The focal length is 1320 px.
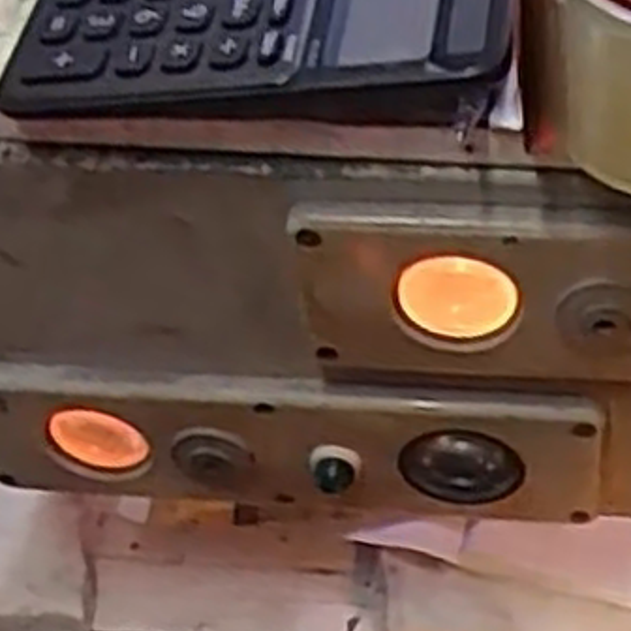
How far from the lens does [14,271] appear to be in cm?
44.3

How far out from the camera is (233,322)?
43.8cm

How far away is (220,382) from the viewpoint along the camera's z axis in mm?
460

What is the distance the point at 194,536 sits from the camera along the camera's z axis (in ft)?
2.058

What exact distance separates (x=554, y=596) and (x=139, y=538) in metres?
0.202

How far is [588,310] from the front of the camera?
39.0 cm

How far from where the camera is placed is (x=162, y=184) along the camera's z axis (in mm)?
403

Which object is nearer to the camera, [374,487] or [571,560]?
[374,487]

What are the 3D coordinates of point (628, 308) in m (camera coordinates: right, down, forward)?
(0.093, -0.002, 0.387)

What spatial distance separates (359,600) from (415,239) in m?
0.264

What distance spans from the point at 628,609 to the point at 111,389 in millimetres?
245

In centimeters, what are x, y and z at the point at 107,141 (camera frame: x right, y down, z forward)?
(-6.1, -5.1, 40.0)

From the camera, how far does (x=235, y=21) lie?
0.378 m

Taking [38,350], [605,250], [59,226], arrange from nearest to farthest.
1. [605,250]
2. [59,226]
3. [38,350]

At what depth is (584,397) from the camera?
0.437 meters

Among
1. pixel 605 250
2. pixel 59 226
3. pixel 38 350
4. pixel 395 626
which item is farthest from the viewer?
pixel 395 626

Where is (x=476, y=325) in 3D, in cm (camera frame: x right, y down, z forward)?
(5.1, 0.3, 41.3)

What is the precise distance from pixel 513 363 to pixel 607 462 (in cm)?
6.7

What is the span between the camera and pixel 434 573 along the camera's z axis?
1.912ft

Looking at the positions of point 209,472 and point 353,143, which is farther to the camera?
point 209,472

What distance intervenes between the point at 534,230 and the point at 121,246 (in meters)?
0.133

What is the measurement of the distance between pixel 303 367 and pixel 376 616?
191mm

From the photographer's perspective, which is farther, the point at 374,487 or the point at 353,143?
the point at 374,487
